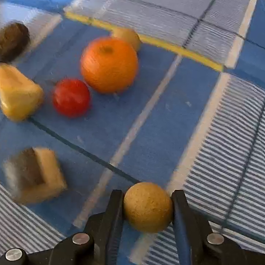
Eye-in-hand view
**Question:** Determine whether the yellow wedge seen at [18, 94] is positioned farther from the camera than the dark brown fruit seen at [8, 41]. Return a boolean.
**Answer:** False

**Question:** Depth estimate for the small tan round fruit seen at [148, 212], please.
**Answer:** 4.0 inches.

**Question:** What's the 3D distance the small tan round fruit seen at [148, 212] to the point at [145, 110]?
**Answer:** 2.9 inches.

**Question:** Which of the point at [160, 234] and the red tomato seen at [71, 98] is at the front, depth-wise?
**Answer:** The point at [160, 234].

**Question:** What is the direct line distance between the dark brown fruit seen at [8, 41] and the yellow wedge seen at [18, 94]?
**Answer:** 3.1 inches.

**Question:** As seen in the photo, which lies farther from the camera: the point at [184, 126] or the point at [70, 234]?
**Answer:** The point at [184, 126].

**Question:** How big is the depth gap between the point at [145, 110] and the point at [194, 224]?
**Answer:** 2.6 inches.

